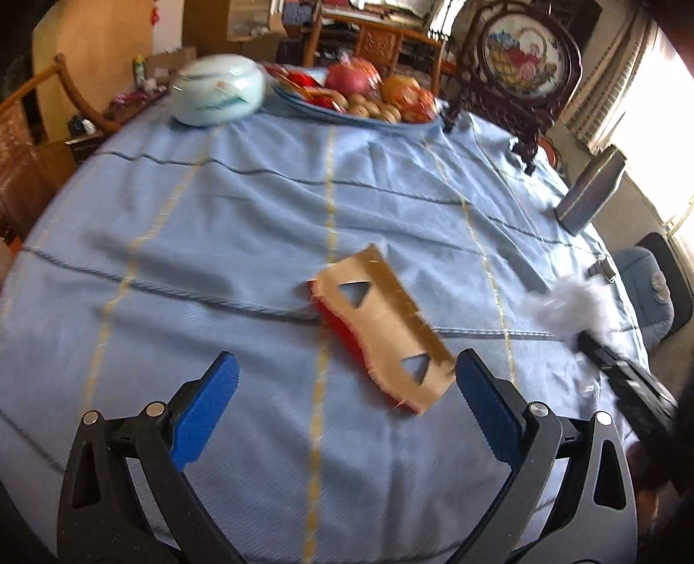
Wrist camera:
Is the spot at (155, 278) further away from the camera than the spot at (520, 217)?
1) Yes
2) No
2

Now determine: the spot at (440, 154) or the spot at (401, 305), which is farther from the camera?
1) the spot at (440, 154)
2) the spot at (401, 305)
1

Guess how far the spot at (388, 371) is from the lens.
1) 84 mm
2) 270 mm
3) 151 mm
4) 485 mm
3

Which is nearer to us in this shot, the spot at (204, 460) or the spot at (468, 291)?
1) the spot at (468, 291)
2) the spot at (204, 460)
2

Determine the distance from the spot at (155, 278) to the spot at (440, 154).
1) 376 mm
2) 650 mm
3) 1123 mm
1

Determine the distance from the spot at (468, 291) to the spot at (401, 305).
1) 18 mm
2) 35 mm
3) 71 mm
4) 9 mm
3

If you stretched a string from the spot at (204, 460) straight to the spot at (520, 217), how long would it be?
1) 811 mm
2) 417 mm
2

